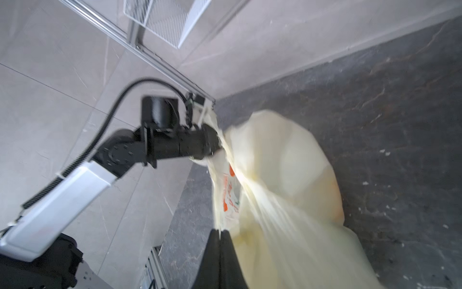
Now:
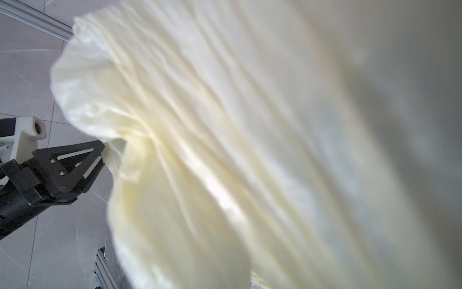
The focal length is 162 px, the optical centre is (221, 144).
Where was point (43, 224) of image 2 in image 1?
[129, 210]
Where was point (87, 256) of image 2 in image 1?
[145, 249]
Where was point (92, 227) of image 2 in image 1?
[155, 225]
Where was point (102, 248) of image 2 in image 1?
[157, 247]
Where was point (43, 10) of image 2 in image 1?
[177, 67]
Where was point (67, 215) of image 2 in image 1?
[144, 209]
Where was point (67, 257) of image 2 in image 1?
[133, 243]
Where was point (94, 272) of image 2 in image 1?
[145, 265]
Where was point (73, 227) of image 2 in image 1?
[144, 220]
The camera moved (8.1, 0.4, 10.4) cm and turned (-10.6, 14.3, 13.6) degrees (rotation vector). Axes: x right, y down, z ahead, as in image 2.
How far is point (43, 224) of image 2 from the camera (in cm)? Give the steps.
Match in image 1: (129, 210)
Lens distortion: small, but non-square pixels can throw off triangulation
Depth ≈ 53.1 cm
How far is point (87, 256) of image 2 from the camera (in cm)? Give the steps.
Match in image 1: (145, 249)
Lens distortion: small, but non-square pixels can throw off triangulation
Depth ≈ 61.8 cm
